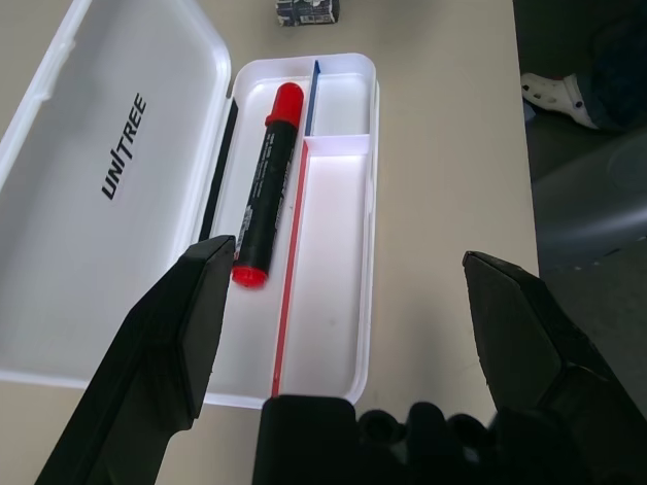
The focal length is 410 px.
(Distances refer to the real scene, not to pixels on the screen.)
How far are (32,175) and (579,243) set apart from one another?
408mm

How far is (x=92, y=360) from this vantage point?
15.5cm

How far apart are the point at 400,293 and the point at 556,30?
1346 millimetres

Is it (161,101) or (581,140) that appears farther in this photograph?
(581,140)

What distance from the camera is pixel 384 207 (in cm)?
21.1

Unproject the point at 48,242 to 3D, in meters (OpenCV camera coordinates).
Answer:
(-0.098, 0.000, 0.144)

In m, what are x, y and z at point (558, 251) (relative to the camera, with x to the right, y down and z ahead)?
(0.226, 0.009, 0.389)

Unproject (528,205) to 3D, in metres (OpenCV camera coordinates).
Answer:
(0.100, -0.018, 0.197)

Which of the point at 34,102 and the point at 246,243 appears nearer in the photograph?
the point at 34,102

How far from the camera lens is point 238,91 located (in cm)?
24.9

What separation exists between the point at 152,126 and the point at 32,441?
0.512 ft

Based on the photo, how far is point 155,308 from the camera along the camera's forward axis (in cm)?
8.5

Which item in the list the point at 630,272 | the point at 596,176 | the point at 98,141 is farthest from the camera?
the point at 630,272

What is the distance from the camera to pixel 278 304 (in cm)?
19.2

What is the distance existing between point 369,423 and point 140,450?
42 millimetres

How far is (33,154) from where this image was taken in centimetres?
13.8

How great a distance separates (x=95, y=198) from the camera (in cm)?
16.4

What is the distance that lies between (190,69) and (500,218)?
0.181 m

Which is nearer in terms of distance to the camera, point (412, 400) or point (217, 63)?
point (412, 400)

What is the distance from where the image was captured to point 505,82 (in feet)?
0.758

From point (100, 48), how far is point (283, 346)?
0.150 m

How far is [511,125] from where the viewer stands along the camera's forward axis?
0.218 meters

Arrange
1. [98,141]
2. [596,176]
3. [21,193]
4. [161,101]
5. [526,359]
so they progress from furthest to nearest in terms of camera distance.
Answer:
1. [596,176]
2. [161,101]
3. [98,141]
4. [21,193]
5. [526,359]
